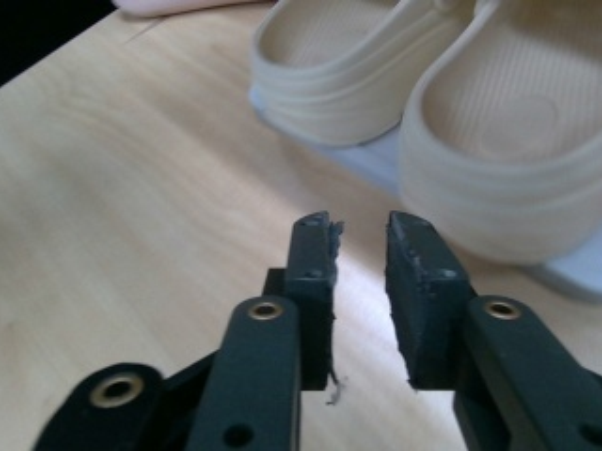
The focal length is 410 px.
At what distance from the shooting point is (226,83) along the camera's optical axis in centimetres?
30.5

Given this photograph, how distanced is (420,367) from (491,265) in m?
0.114

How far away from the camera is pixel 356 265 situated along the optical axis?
0.195 m

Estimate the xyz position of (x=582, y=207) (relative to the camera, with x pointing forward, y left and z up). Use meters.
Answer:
(0.134, -0.096, 0.006)

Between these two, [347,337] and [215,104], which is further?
[215,104]

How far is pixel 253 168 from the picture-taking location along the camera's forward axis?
250 mm

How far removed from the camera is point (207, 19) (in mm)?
365

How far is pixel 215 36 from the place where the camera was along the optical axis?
1.134 feet

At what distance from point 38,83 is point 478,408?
0.443 metres

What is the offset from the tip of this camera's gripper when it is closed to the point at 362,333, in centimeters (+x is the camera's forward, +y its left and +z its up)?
(6.5, -1.1, -4.1)

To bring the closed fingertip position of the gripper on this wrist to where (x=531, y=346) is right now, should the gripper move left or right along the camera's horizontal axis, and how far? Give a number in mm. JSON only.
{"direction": "right", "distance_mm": 20}

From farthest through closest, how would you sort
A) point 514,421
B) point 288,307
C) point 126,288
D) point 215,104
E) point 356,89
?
point 215,104 > point 126,288 > point 356,89 > point 288,307 > point 514,421

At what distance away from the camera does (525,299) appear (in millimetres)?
164

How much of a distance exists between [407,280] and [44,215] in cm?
27.3

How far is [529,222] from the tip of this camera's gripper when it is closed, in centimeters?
6.8

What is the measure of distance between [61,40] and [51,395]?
39.4 cm

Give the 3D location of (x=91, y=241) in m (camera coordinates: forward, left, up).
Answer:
(0.254, 0.126, -0.010)

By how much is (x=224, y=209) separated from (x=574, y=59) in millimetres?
188

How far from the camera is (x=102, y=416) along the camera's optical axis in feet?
0.178

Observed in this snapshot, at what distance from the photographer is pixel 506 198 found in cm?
13.2

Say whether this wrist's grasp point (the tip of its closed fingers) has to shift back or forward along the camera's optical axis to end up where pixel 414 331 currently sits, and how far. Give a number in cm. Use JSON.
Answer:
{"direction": "back", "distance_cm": 3.1}

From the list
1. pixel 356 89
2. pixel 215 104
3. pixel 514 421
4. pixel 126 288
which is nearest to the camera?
pixel 514 421

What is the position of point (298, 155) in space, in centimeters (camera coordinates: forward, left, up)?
(24.5, 0.1, 4.2)

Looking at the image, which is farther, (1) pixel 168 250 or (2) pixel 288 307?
(1) pixel 168 250

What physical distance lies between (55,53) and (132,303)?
31.6 centimetres

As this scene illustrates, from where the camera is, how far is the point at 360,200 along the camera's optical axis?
21.5 cm

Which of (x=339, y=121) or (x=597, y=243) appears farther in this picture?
(x=339, y=121)
